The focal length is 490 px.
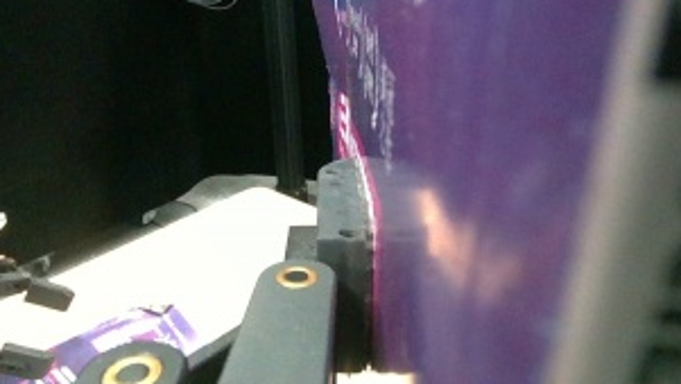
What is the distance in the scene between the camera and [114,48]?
147.8 centimetres

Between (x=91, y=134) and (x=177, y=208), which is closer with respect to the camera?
(x=91, y=134)

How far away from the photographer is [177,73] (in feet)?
5.529

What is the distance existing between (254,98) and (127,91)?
0.449 metres

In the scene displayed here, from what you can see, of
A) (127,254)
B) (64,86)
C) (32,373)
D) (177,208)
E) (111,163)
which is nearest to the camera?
(32,373)

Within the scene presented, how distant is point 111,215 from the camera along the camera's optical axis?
5.490ft

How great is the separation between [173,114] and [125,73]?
0.236 m

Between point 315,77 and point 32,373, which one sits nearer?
point 32,373

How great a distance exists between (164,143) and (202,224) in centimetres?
115.6

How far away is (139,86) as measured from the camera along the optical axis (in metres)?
1.587

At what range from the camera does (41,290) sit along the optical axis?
46.8cm

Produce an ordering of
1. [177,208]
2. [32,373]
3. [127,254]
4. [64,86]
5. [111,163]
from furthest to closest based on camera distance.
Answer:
1. [177,208]
2. [111,163]
3. [64,86]
4. [127,254]
5. [32,373]

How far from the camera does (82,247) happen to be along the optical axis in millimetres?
1619

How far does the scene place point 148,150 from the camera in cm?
170.2

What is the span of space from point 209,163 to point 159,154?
9.36 inches

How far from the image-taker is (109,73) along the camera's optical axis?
4.899 feet

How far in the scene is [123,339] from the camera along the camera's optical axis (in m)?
0.466

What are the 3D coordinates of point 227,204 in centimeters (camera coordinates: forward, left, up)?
(74.6, 17.2, -1.8)

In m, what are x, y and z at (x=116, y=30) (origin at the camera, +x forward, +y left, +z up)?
(1.463, 0.684, 0.494)

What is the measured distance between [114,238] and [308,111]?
31.93 inches

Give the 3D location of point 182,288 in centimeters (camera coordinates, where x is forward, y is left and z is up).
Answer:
(56.9, 18.2, -11.0)

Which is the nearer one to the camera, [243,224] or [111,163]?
[243,224]

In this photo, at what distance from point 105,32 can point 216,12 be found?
395 mm
